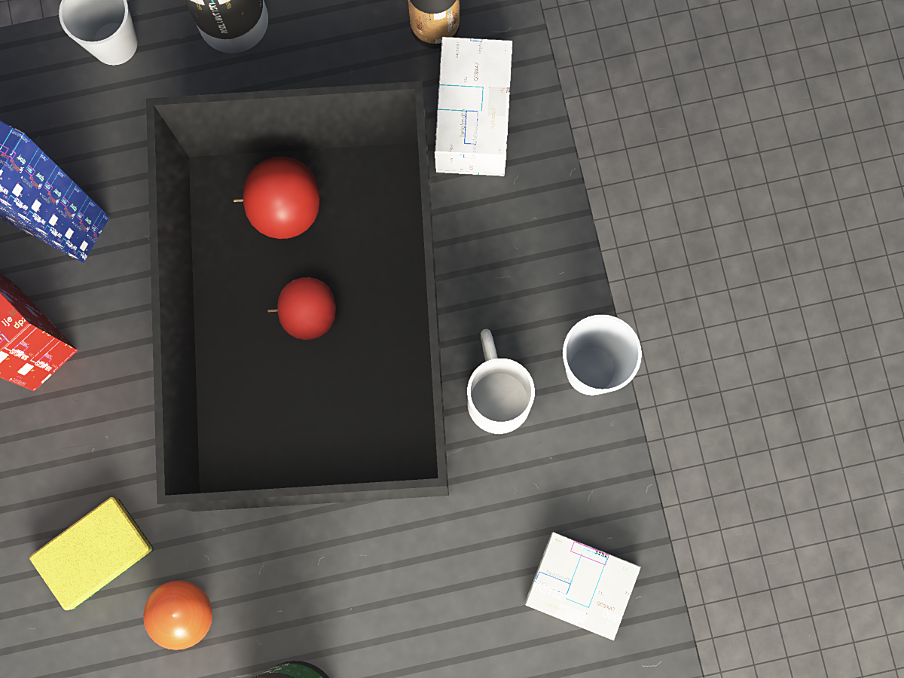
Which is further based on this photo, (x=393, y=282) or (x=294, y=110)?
(x=393, y=282)

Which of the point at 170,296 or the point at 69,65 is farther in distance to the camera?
the point at 69,65

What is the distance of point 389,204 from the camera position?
4.789 ft

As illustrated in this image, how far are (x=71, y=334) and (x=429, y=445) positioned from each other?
39.1cm

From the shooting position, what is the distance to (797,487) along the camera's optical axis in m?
2.20

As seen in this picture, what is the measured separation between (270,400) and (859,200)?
1.24m

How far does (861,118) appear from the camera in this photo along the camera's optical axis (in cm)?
230.0

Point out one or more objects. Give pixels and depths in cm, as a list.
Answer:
- box (473, 106): 140.3 cm
- mug (499, 391): 142.5 cm

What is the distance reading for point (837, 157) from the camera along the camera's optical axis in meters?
2.29

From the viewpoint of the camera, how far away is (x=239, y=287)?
4.747 ft

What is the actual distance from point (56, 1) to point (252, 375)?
1192 mm

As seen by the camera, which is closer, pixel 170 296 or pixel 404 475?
pixel 170 296

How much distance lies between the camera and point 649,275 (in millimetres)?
2260

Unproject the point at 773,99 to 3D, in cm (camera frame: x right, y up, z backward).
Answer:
(53.3, 39.8, -230.7)

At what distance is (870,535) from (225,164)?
49.35 inches

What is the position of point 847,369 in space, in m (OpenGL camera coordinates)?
(0.635, -0.049, -2.232)

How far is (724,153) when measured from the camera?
90.25 inches

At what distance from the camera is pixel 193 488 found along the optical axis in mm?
1383
